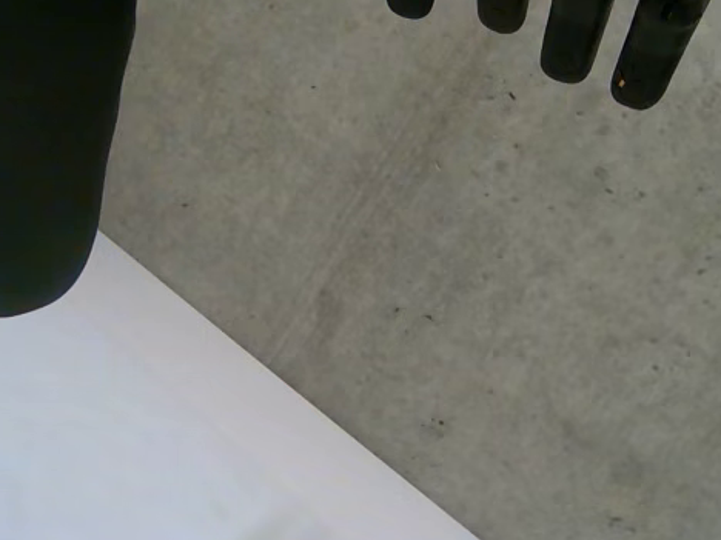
> How far is the surface at (x=694, y=170) from where the picture was taken?
The depth is 0.594 m.
> Looking at this photo, would you say the surface at (x=641, y=248) is nearer to the camera than the surface at (x=387, y=356)? Reply YES or NO.
YES.
> what is distance of the surface at (x=635, y=525) to the camera
About 0.623 m from the camera.
